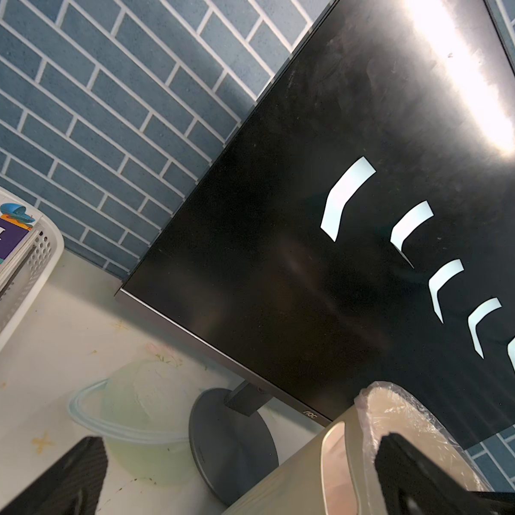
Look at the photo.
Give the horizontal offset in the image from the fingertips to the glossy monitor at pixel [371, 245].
right: 13.1 cm
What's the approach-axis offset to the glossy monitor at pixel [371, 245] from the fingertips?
20.8 cm
